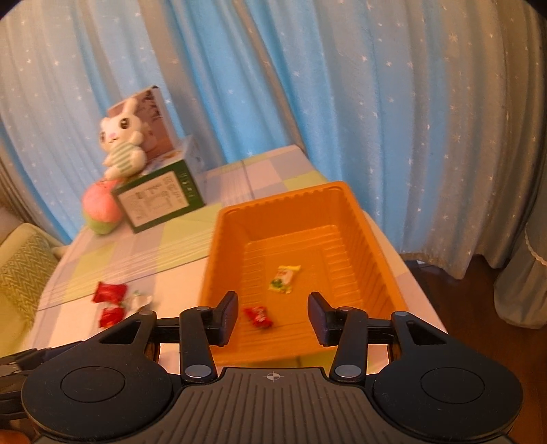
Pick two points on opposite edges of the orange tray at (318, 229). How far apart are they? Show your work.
Real span: about 21.2 cm
Opposite edges: (200, 297), (382, 252)
Span in pixels = sqrt((382 - 200)^2 + (297 - 252)^2) = 187 px
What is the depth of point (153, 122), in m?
0.558
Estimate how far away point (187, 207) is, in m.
0.572
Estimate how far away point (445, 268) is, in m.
1.057
